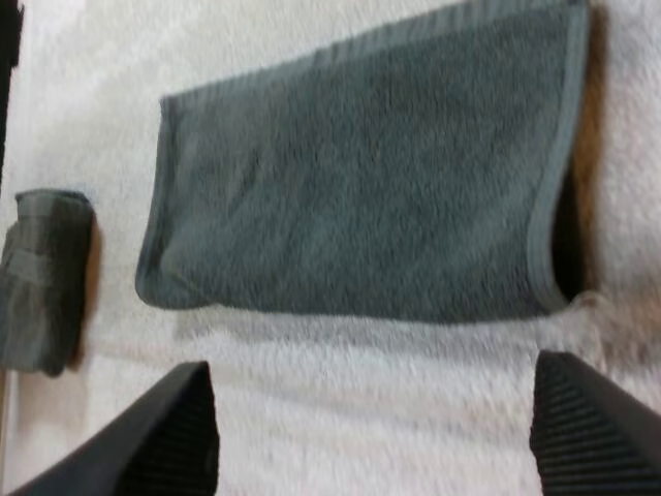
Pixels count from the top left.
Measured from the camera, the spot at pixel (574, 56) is 24.4 centimetres away.
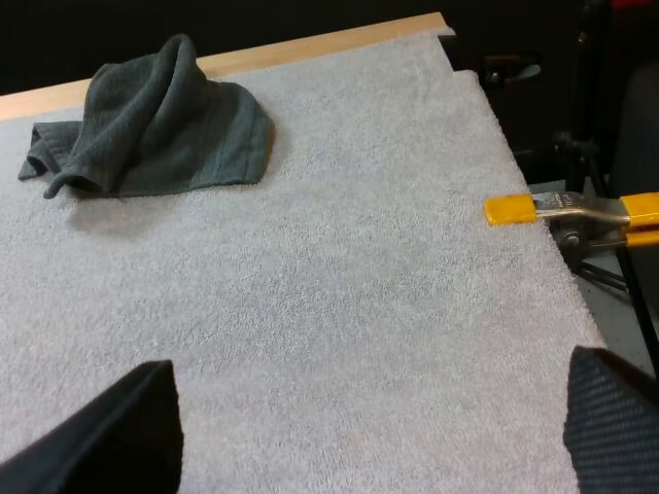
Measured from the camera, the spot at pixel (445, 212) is 46.8 centimetres away.
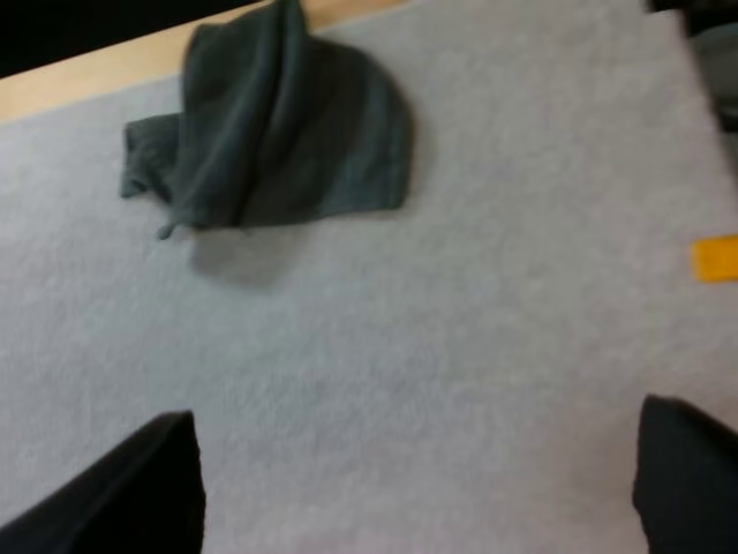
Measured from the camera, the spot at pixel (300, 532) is 41.3 centimetres away.
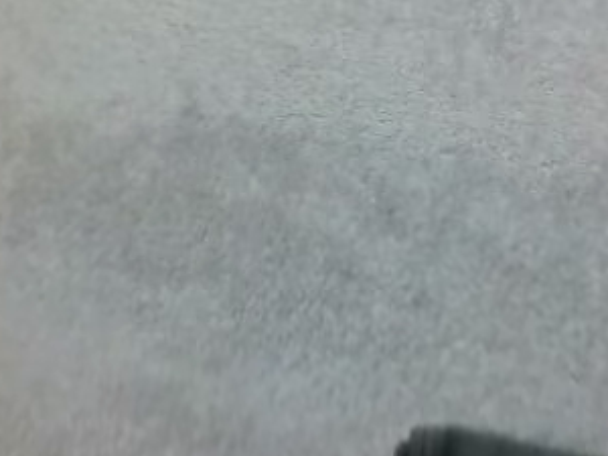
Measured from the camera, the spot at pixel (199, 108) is 44.3 centimetres away.
